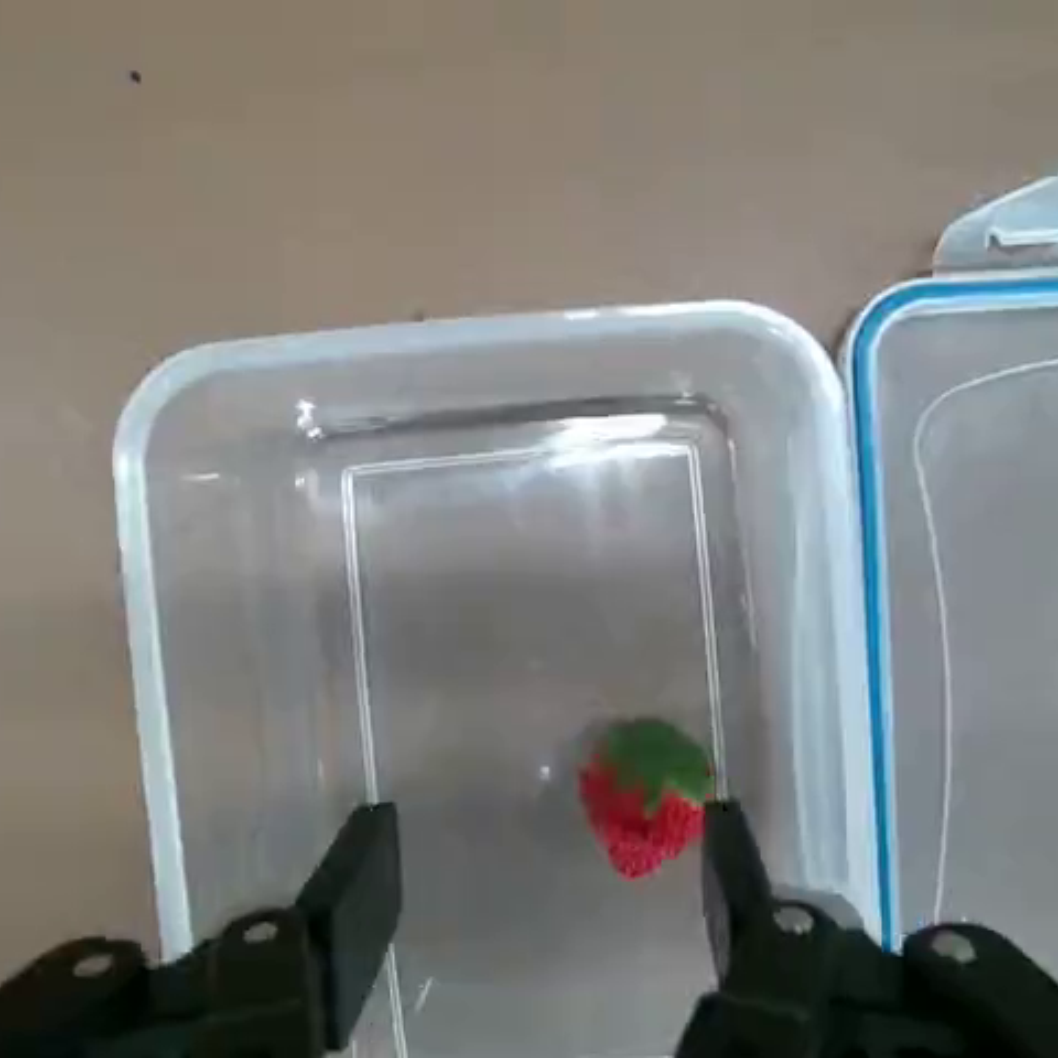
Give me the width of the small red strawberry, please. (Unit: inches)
Approximately 1.3 inches.
